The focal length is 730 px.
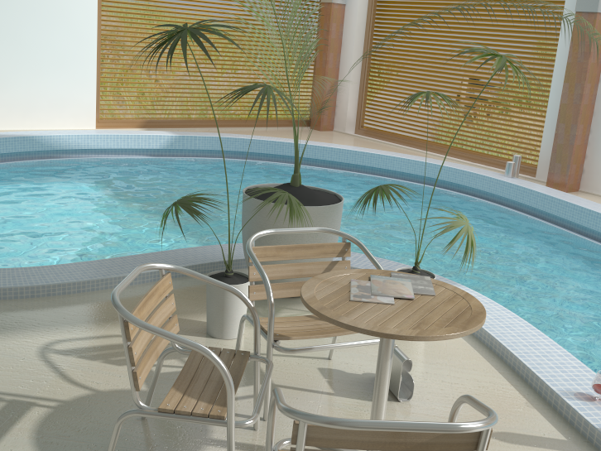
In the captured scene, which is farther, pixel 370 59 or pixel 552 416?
pixel 370 59

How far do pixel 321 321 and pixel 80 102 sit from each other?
26.8 feet

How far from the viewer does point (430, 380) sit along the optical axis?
12.4 ft

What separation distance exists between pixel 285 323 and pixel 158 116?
51.8 feet

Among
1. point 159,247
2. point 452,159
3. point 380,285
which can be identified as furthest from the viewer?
point 452,159

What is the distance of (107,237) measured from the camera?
6.58 meters

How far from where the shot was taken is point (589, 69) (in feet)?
29.1

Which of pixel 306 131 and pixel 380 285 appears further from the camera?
pixel 306 131

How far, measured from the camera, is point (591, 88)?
898 centimetres

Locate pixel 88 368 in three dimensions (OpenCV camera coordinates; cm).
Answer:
(-103, 70, 358)

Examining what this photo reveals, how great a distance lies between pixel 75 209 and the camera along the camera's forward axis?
7418 mm

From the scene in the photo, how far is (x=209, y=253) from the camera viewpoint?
526 centimetres

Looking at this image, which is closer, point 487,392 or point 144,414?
point 144,414

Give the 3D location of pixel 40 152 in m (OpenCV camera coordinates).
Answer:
(-3.45, -0.97, 9.75)

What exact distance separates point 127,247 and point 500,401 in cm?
375

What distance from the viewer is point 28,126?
33.7ft

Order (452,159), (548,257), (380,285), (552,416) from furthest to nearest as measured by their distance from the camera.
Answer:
(452,159), (548,257), (552,416), (380,285)

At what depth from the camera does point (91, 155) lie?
33.5 feet

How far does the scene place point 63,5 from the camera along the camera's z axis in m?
10.1

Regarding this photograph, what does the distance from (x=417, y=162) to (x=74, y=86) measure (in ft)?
16.4

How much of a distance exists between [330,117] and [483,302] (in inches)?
342

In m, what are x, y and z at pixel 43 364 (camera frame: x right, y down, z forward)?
(-1.25, 0.68, 3.58)

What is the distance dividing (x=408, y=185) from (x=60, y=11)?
538cm
